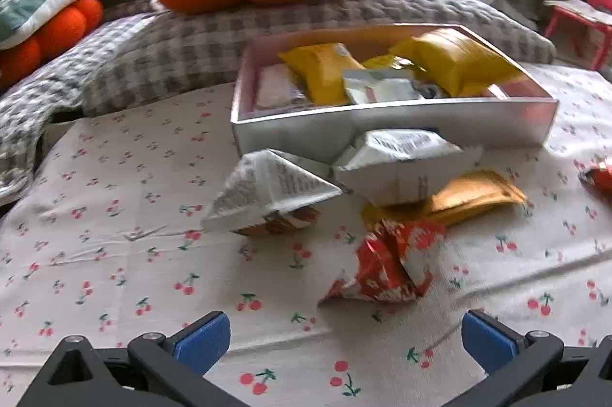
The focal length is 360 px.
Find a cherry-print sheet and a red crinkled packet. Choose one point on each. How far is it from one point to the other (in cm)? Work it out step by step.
Cherry-print sheet: at (107, 239), depth ≈ 22.2 cm
Red crinkled packet: at (386, 264), depth ≈ 16.3 cm
Offset in the image plane ≈ 19.4 cm
Depth offset = 22.2 - 16.3 = 5.9 cm
Total distance = √(offset in the image plane² + depth offset²) = √(19.4² + 5.9²) = 20.3 cm
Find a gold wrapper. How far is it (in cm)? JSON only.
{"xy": [473, 197], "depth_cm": 21.2}
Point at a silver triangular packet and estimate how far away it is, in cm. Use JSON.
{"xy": [271, 187], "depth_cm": 19.5}
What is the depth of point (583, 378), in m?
0.065
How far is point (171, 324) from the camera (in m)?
0.178
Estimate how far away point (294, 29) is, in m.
0.360
